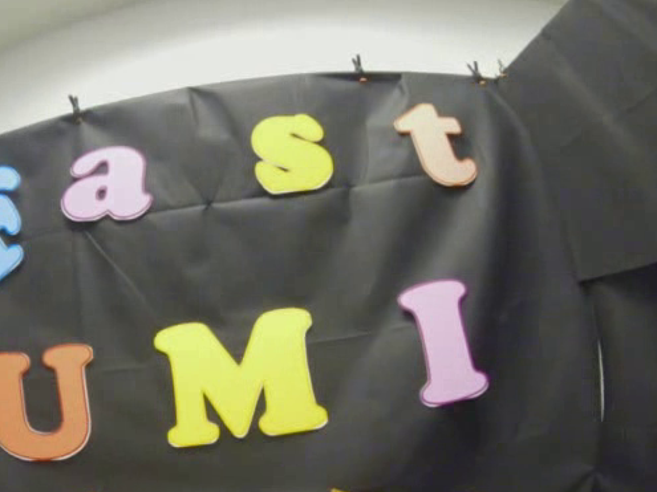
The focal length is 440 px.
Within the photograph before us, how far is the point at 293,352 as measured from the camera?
0.919 metres

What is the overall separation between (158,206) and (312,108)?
1.811 ft

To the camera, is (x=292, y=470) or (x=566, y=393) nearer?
(x=292, y=470)

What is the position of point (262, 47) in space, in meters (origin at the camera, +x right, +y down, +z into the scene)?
(-0.194, -0.936, 1.572)

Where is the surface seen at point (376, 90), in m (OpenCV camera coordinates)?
(0.183, -0.562, 1.285)

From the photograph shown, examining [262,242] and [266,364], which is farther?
[262,242]

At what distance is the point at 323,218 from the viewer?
3.462 ft

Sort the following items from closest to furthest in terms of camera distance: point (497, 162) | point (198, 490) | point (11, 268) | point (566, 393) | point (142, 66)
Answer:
point (198, 490) < point (11, 268) < point (566, 393) < point (497, 162) < point (142, 66)

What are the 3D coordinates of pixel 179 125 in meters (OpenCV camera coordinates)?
(-0.383, -0.398, 1.110)

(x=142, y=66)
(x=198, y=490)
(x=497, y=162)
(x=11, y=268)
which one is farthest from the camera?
(x=142, y=66)

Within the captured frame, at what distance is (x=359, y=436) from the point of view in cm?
85.2

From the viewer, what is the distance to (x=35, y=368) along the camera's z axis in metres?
0.784

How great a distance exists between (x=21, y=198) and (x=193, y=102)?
1.864 ft

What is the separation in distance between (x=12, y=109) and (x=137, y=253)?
1140 mm

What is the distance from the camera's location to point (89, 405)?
0.781 meters

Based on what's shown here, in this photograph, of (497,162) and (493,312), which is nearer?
(493,312)

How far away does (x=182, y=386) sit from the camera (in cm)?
84.7

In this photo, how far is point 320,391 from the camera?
2.911 ft

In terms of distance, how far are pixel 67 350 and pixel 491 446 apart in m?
1.055

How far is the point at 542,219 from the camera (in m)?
1.130

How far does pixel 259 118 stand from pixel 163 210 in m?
0.410

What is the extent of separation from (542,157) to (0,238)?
5.098ft

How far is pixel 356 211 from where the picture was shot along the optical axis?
3.546ft
